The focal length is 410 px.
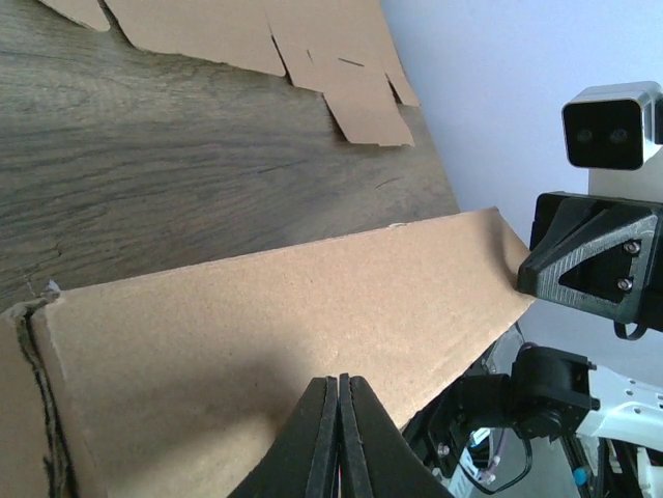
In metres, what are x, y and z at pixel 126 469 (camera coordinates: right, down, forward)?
(-0.035, 0.036, 0.066)

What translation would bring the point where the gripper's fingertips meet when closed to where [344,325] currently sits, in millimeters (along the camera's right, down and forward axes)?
(2, -14, 22)

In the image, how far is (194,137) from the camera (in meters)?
0.323

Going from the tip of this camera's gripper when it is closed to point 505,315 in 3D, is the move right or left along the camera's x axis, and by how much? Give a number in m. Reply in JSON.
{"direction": "right", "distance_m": 0.082}

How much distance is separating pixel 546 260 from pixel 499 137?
1.785 ft

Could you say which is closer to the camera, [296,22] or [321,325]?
[321,325]

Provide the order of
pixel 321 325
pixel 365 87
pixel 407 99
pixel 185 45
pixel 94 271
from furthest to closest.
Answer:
1. pixel 407 99
2. pixel 365 87
3. pixel 185 45
4. pixel 94 271
5. pixel 321 325

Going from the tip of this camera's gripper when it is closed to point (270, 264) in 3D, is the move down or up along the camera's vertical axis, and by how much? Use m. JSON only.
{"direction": "up", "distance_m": 0.032}

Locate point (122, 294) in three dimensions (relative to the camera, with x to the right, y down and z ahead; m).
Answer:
(-0.040, 0.008, 0.077)

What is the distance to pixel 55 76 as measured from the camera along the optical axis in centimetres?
25.4

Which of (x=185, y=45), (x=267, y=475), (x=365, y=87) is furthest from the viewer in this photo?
(x=365, y=87)

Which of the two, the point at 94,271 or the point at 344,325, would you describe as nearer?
the point at 344,325

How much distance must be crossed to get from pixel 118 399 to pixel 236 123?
1.078 ft

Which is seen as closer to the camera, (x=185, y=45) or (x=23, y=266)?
(x=23, y=266)

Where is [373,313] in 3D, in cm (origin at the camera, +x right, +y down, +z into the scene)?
(1.2, 1.9, 12.9)

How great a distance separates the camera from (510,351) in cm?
70.7

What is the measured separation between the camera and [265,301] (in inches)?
3.95

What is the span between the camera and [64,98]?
25.5 centimetres

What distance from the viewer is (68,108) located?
0.256 meters

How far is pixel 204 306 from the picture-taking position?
0.088m

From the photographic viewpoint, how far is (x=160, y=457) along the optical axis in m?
0.071

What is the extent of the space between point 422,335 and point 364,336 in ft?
0.104

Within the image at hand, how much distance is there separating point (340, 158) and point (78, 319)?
42.1cm

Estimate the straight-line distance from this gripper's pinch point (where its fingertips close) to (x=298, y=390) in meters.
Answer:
0.010

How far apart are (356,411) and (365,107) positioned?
0.519 m

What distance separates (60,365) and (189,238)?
241mm

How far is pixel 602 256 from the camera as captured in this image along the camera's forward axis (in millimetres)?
228
